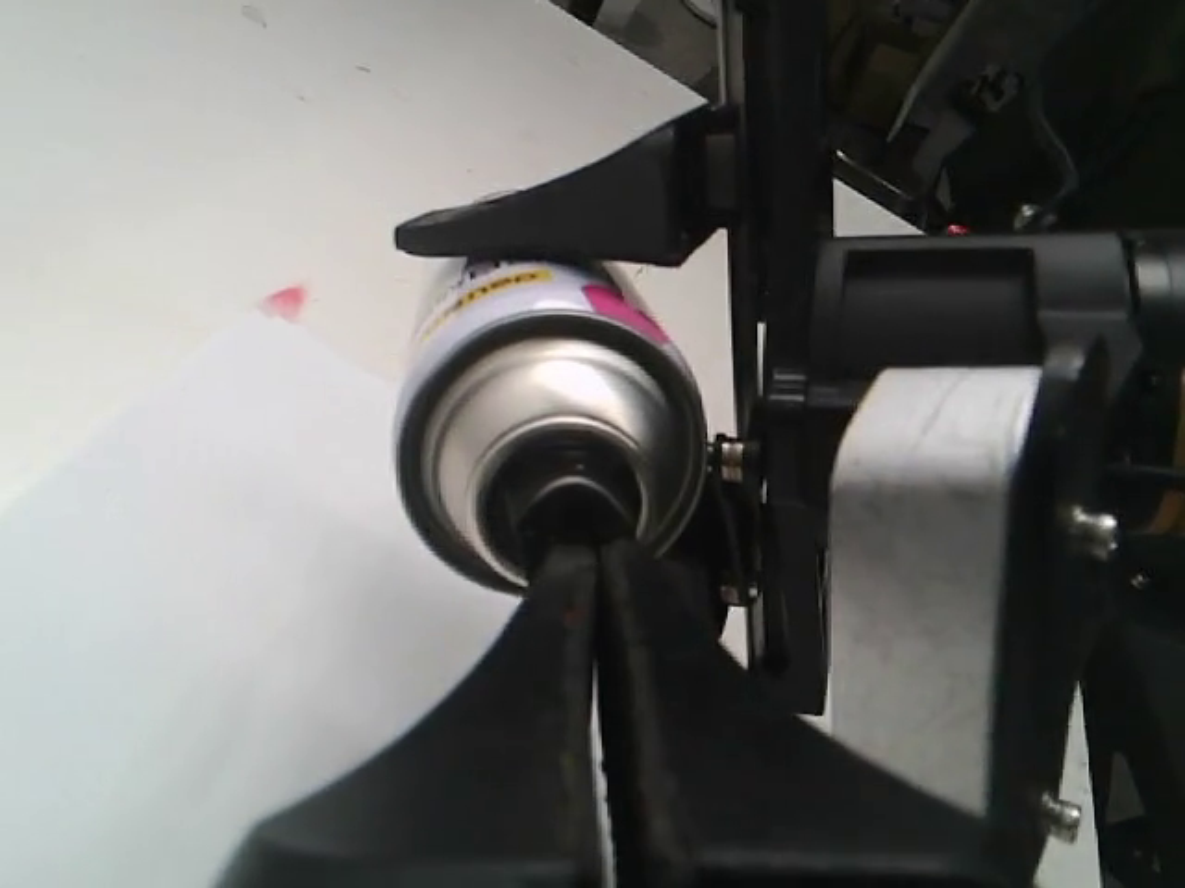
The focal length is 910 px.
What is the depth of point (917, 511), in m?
0.12
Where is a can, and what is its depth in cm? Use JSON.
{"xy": [545, 383], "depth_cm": 15.8}
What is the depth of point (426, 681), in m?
0.30
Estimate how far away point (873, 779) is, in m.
0.07
